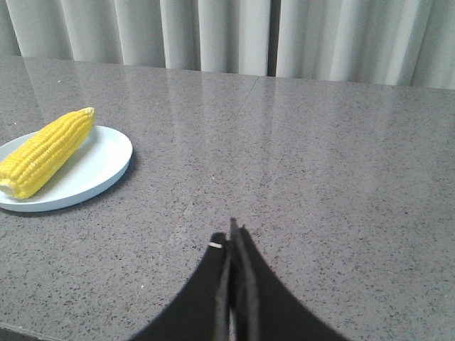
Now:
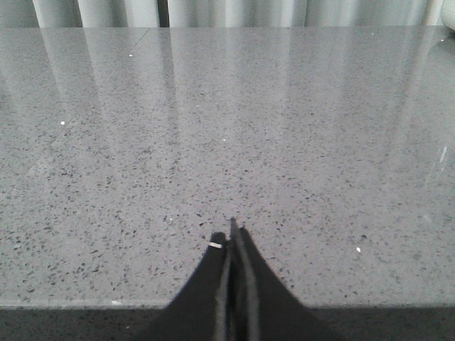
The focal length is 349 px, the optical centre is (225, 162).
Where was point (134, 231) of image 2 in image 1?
hidden
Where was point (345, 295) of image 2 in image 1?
out of view
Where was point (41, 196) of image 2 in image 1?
[179, 267]
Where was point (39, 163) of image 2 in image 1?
[176, 232]
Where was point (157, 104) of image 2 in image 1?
[264, 178]
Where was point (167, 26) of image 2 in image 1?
[274, 75]
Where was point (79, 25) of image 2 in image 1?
[198, 67]
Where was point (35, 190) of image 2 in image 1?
[175, 259]
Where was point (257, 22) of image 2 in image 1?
[361, 77]
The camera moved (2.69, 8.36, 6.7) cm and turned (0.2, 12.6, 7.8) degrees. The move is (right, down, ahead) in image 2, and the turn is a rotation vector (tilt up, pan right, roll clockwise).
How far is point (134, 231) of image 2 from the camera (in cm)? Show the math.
Same point in image 1: hidden, so can't triangulate
Depth by eye ≈ 21.0 cm
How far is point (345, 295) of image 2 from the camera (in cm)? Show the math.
Same point in image 1: out of view, so can't triangulate
Depth by eye ≈ 17.2 cm
